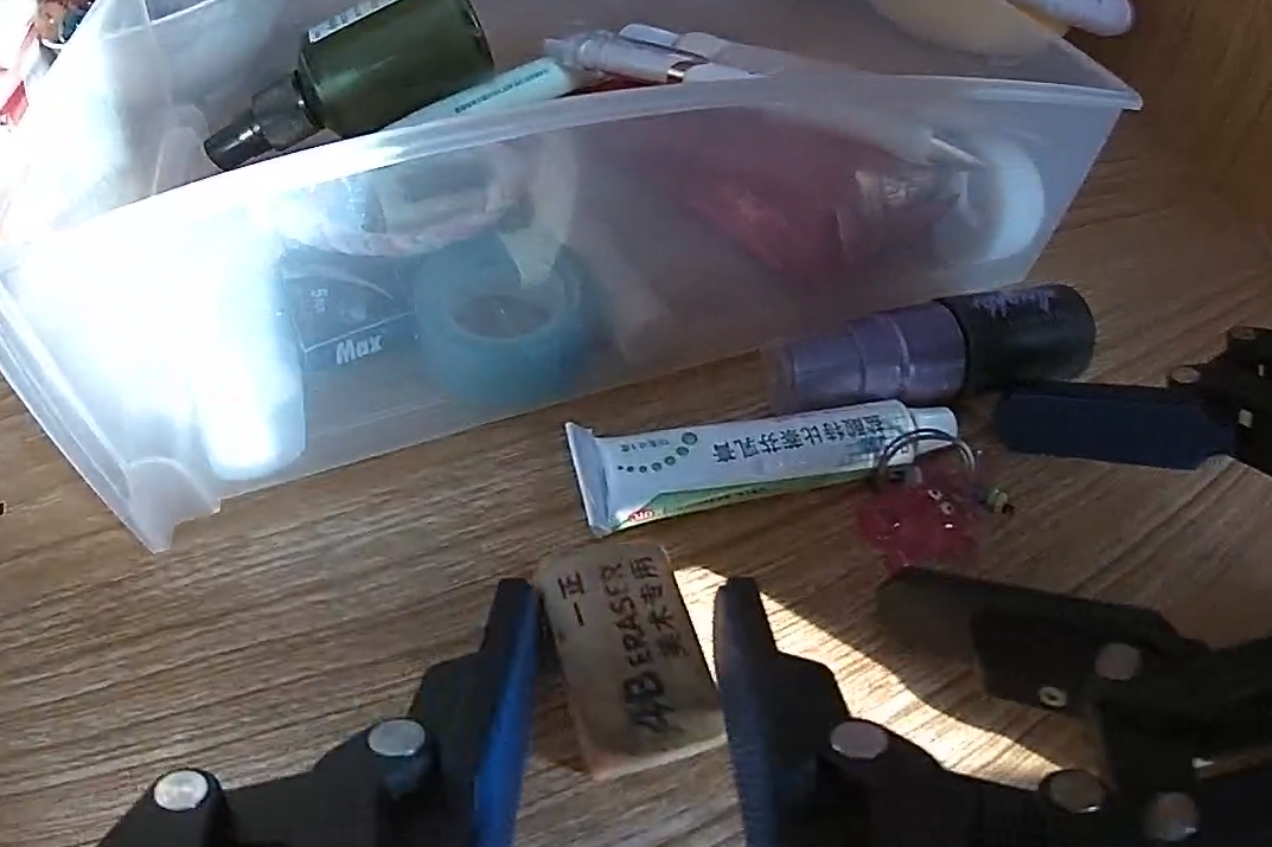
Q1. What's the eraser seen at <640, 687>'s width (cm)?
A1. Close to 2.3 cm.

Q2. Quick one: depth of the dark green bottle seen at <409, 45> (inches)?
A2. 7.2 in or so.

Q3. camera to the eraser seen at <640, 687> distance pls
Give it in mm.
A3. Its depth is about 113 mm.

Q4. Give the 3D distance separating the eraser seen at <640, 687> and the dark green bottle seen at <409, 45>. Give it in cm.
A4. Just about 18.0 cm.

